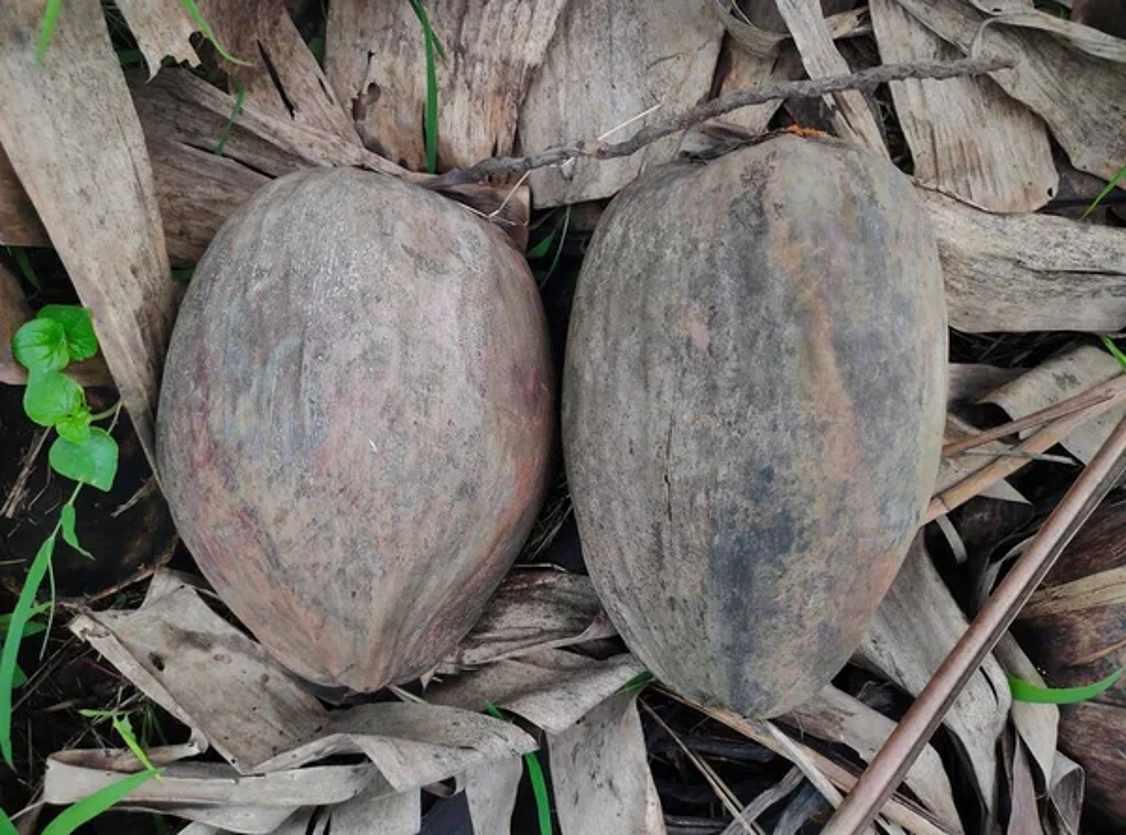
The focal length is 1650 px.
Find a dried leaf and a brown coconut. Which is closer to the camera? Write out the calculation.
Dried leaf: at (274, 702), depth ≈ 74.4 cm
Brown coconut: at (755, 411), depth ≈ 63.0 cm
Comparison: 63.0 < 74.4
Closer to the camera: brown coconut
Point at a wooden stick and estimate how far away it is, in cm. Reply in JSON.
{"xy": [719, 109], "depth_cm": 68.3}
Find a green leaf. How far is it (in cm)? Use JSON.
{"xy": [1061, 691], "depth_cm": 72.4}
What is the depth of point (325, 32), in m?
0.77
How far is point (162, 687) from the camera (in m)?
0.72
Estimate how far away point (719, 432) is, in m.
0.64
